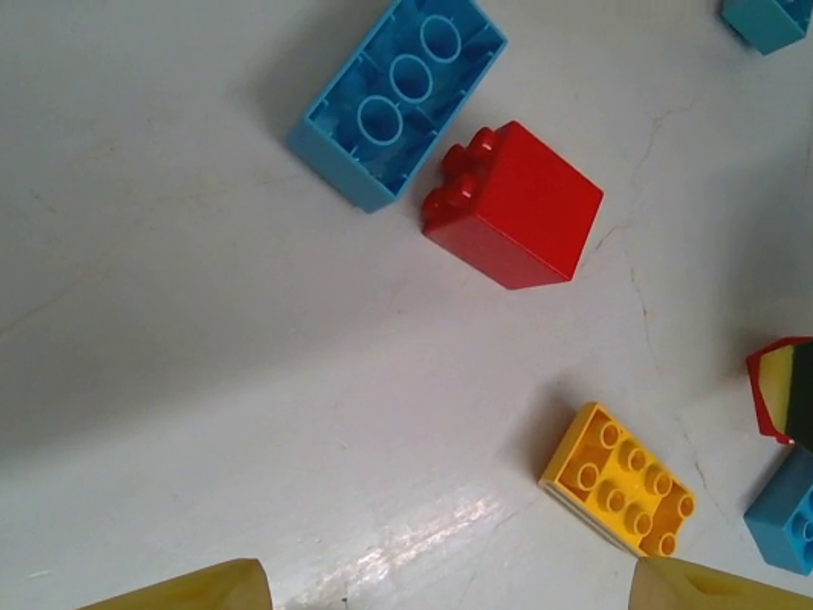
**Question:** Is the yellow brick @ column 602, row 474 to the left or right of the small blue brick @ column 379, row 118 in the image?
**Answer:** Right.

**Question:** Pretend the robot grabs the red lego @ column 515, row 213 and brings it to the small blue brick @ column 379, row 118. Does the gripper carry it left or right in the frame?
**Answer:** Left.

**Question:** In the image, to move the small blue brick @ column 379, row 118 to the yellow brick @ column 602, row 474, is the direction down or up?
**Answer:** Down.

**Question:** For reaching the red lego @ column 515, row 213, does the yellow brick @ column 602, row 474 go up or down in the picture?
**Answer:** Up.

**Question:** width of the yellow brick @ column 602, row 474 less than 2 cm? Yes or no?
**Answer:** No.

